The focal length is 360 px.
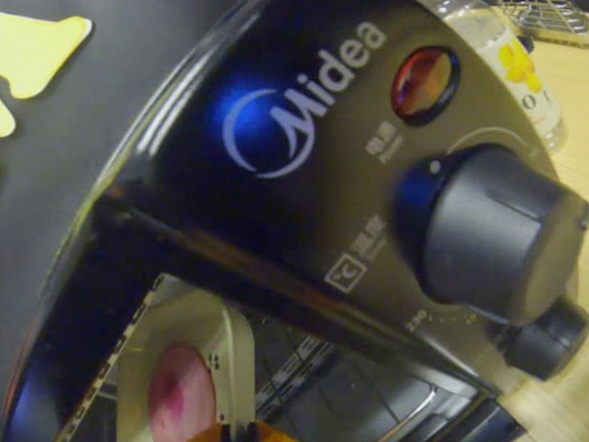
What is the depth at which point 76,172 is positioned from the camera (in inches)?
15.03

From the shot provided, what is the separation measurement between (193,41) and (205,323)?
16.28 inches

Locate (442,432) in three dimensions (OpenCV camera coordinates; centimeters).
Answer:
(7.3, 10.2, 12.2)

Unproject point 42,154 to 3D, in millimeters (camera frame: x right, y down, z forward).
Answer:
(-309, -116, 358)

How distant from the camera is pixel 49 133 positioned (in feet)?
1.17

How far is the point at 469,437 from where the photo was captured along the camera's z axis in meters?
0.12

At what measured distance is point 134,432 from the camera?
16.2 centimetres

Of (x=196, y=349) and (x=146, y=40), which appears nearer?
(x=196, y=349)

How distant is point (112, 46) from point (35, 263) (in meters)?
0.35

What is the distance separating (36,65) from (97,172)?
7.97 inches

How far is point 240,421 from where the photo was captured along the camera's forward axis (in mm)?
122

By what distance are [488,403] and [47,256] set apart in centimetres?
49.4

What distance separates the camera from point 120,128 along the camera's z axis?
1.287 feet

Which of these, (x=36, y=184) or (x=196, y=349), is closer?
(x=196, y=349)

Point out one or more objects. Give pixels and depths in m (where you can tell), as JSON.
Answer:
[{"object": "pink food", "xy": [181, 396], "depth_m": 0.152}, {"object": "open electric oven", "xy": [296, 138]}, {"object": "pale plate", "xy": [230, 369], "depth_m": 0.134}]

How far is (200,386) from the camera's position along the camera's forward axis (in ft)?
0.47

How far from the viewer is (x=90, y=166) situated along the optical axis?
0.39m
